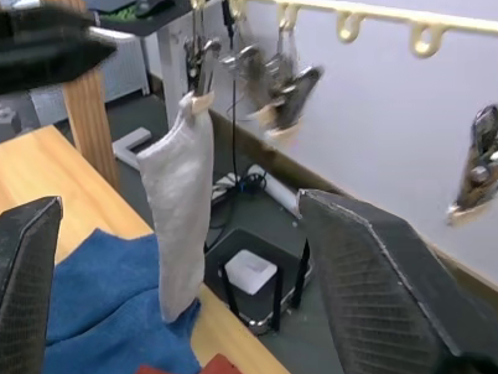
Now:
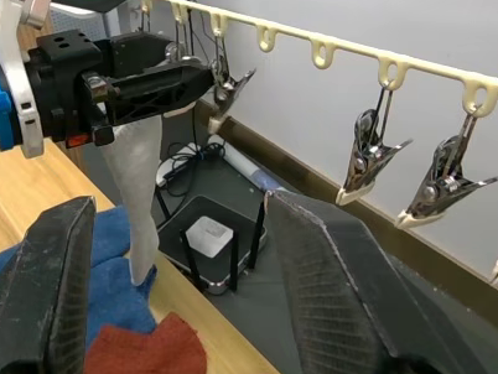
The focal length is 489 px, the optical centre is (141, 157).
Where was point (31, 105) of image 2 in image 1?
moved
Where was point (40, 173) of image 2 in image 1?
[74, 196]
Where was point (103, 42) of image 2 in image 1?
moved
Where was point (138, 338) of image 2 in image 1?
out of view
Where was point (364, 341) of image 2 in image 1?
on the gripper
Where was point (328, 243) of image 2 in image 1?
on the gripper
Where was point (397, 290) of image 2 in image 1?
on the gripper
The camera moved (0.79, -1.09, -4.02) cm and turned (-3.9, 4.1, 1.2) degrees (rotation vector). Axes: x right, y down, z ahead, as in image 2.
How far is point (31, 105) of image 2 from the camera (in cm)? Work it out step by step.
Same point in image 1: it moved, so can't triangulate
Depth ≈ 25.0 cm
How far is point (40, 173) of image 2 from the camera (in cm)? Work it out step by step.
Same point in image 1: (74, 196)
Lens distortion: small
Without the rotation = (74, 196) rotated by (3.9, -4.1, -1.2) degrees = (39, 165)
Disparity in y = 165 - 173 = -8 px, too small to triangulate
Depth ≈ 57.6 cm
